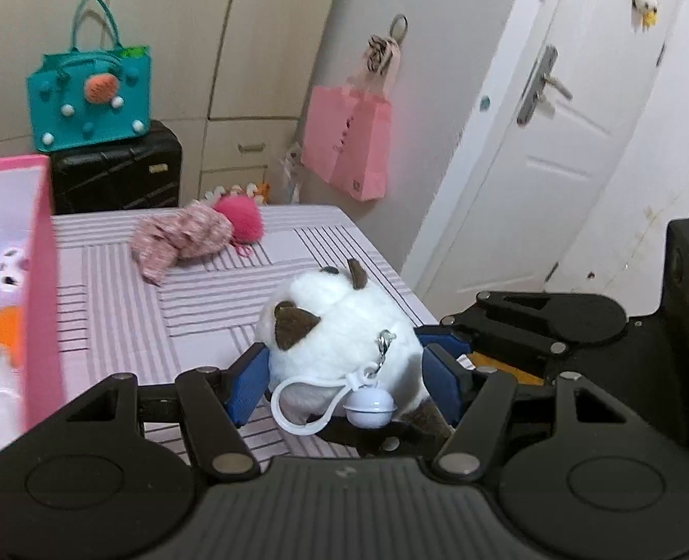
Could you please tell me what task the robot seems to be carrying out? The gripper seems to be picking up or placing a small white plush toy at a striped table.
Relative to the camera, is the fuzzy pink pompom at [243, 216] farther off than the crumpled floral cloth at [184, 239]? yes
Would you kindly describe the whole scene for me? A black gripper with blue pads holds a white and brown plush keychain over a table with a striped covering, where a crumpled pinkish cloth and a fuzzy pink ball also lie. Behind the table are a teal bag on top of a black case, some pale cabinets and a pink bag hanging on the wall. A white door with a metal handle is on the right.
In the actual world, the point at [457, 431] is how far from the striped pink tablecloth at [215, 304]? 30.4 cm
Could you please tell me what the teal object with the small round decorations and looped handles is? It appears to be a teal handbag decorated with pompoms.
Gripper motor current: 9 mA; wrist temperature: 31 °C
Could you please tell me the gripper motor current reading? The gripper motor current is 9 mA.
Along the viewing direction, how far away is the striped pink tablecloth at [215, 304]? 34.2 cm
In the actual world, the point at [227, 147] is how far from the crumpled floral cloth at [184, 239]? 97.7 cm
